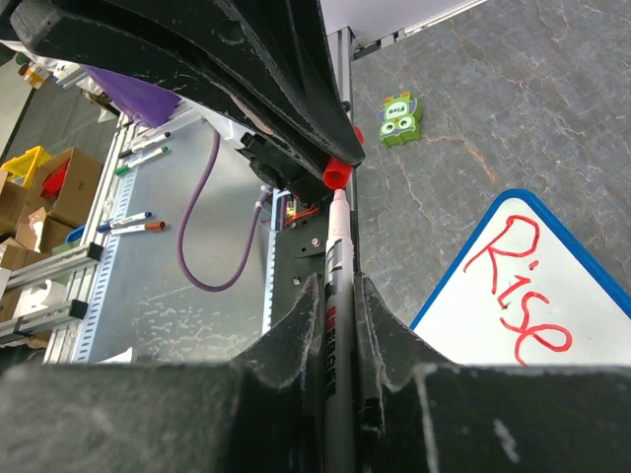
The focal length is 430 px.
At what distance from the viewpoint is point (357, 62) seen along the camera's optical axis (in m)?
0.65

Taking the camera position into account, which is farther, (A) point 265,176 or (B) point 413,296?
(A) point 265,176

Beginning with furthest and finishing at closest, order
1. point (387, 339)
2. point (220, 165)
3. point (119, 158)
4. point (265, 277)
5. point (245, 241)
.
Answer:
1. point (119, 158)
2. point (220, 165)
3. point (245, 241)
4. point (265, 277)
5. point (387, 339)

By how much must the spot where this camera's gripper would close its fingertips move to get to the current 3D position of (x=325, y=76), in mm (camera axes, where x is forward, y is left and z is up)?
(38, 5, 87)

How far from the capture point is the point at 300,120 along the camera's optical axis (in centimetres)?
16.7

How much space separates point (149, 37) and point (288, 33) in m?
0.05

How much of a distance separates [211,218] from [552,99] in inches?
19.50

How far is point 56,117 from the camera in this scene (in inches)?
142.55

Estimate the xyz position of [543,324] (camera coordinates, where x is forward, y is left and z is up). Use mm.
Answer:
(246, -138, -53)

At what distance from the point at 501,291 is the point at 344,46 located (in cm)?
53.4

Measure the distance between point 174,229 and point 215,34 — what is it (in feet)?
2.01

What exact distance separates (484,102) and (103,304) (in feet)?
2.15

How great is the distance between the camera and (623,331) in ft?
0.66

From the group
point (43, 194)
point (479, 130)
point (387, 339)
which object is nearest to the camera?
point (387, 339)

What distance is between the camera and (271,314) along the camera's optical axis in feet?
1.73

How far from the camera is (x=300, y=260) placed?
0.54 meters

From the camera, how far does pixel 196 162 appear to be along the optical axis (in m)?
0.77

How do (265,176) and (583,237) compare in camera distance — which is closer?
(583,237)

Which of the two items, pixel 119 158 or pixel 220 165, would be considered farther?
pixel 119 158

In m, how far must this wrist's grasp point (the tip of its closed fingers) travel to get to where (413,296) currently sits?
0.31

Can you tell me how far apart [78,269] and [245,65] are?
2.573 feet

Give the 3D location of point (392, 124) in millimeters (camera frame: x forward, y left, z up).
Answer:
(536, -99, 142)

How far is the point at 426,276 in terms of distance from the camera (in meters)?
0.44

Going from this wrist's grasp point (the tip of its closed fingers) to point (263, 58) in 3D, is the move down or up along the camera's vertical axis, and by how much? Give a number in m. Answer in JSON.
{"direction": "up", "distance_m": 0.078}

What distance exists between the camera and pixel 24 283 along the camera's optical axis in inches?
34.12

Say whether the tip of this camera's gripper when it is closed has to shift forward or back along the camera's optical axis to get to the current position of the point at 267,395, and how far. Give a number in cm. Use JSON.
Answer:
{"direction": "back", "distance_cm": 11.2}

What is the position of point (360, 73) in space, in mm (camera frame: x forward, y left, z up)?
(639, -69, 246)
